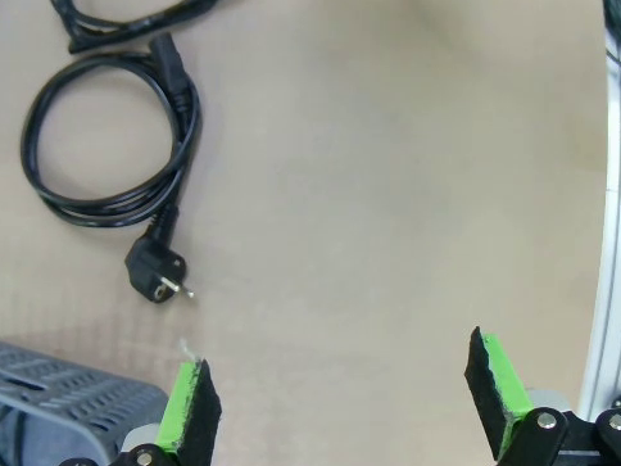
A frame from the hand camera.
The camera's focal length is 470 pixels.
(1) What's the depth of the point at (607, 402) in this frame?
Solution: 44.1 cm
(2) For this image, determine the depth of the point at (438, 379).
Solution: 31.3 cm
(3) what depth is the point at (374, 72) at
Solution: 33.2 cm
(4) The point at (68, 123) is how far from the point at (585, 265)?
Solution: 42.7 cm
